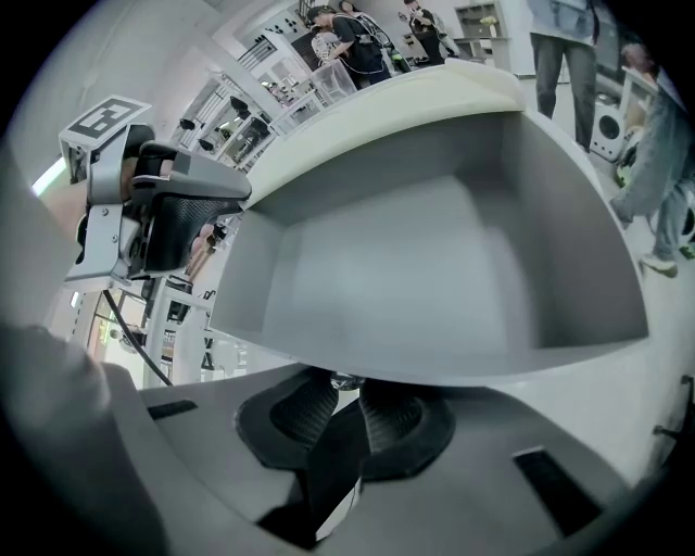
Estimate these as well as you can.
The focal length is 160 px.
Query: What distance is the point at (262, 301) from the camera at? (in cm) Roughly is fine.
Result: The depth is 16 cm.
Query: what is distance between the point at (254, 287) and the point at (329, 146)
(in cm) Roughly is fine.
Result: I get 15 cm.
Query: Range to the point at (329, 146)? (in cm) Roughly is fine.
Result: Somewhere near 10 cm.
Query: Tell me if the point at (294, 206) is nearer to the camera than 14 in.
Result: Yes.
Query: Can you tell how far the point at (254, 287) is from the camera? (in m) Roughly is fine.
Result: Its depth is about 0.16 m.
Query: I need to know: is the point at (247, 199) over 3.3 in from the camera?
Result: Yes.
